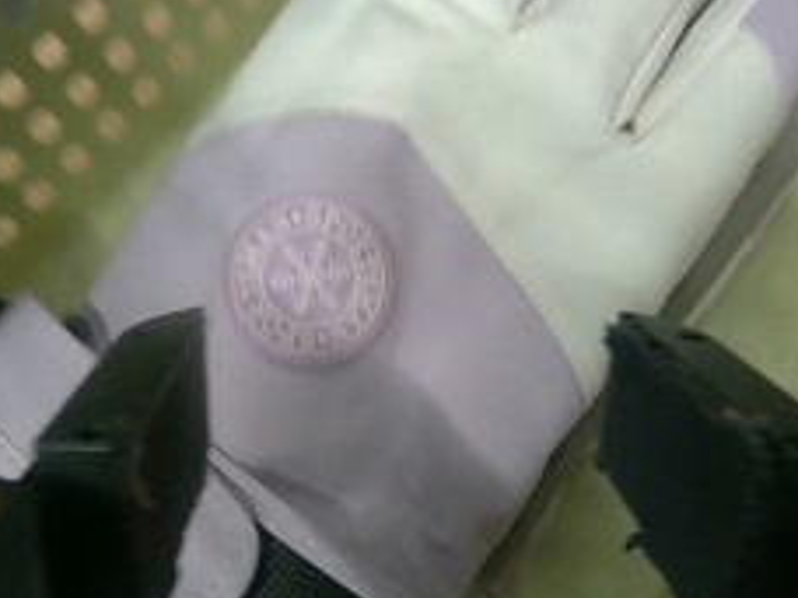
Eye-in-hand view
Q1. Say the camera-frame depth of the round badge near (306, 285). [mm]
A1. approximately 115 millimetres

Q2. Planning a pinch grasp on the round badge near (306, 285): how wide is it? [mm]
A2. approximately 25 millimetres

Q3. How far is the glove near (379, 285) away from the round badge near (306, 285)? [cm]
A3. approximately 1.1 centimetres

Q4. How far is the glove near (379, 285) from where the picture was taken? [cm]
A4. approximately 11.4 centimetres

